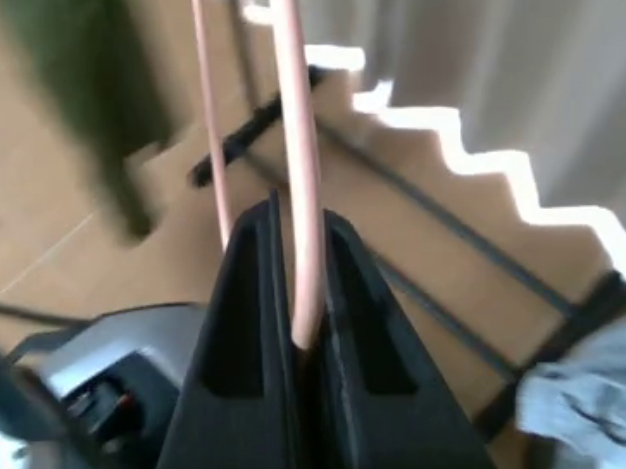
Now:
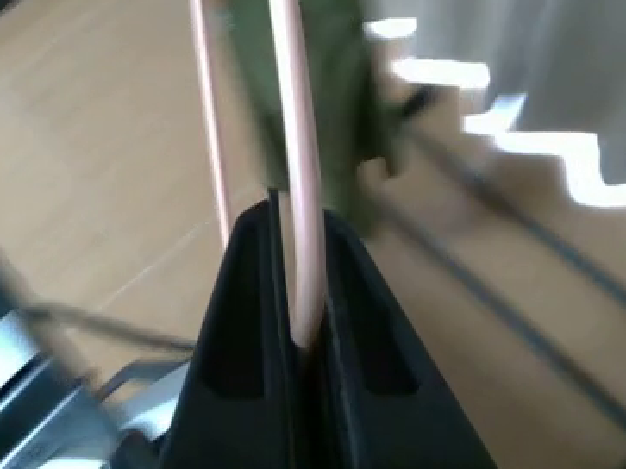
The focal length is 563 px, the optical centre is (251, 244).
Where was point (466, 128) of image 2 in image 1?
[354, 106]
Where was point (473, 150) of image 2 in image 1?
[360, 125]
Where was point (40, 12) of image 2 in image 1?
out of view
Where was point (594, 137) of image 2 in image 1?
[456, 111]
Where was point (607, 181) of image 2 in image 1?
[468, 150]
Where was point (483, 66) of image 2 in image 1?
[359, 50]
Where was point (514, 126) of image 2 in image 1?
[390, 103]
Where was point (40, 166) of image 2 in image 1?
out of view
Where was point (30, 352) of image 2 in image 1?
out of view
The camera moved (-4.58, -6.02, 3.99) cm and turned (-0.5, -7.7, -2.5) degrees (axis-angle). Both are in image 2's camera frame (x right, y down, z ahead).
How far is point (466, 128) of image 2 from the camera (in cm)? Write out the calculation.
Match in image 1: (354, 106)
Lens distortion: small
With the camera's turn undone = (354, 106) rotated by (0.5, 7.7, 2.5) degrees = (441, 102)
Shift in y = 102 - 128 = -26 px
Pixels from centre = 102 - 244 = -142 px
Depth = (focal length × move down - pixels from centre × move ahead) / shift = (563 × (-6.02) - (-142) × 3.99) / (-26) = (-3389.26 - (-566.58)) / (-26) = -2822.68 / (-26) = 108.6 cm
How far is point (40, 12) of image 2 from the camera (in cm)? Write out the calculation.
Match in image 1: out of view, so can't triangulate
Depth ≈ 156.2 cm
